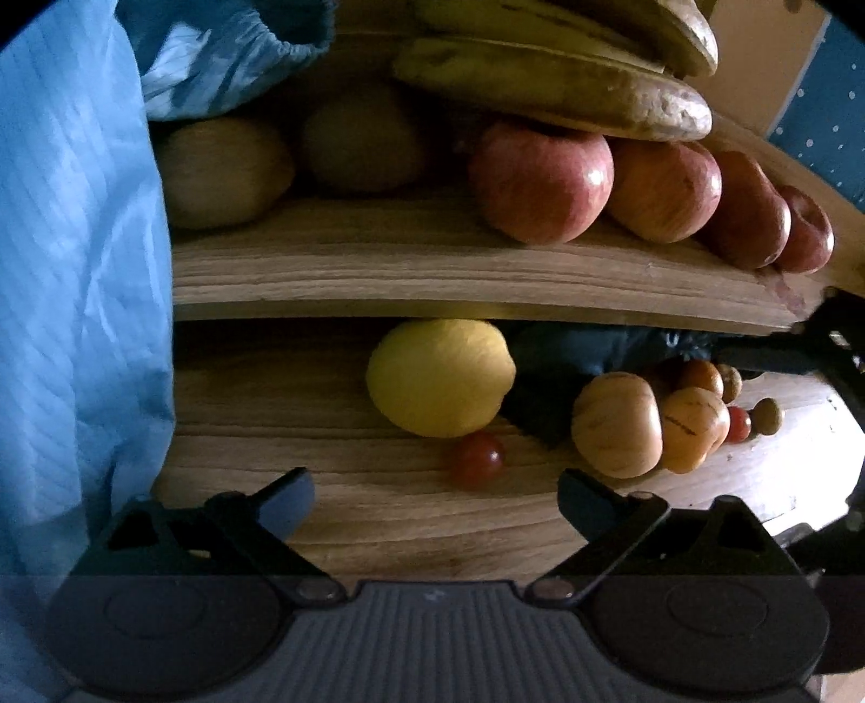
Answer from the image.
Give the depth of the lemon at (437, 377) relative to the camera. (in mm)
approximately 154 millimetres
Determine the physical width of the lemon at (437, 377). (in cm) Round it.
approximately 6 centimetres
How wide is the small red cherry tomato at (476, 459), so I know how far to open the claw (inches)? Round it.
approximately 1 inch
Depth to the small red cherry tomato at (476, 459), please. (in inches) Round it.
approximately 7 inches
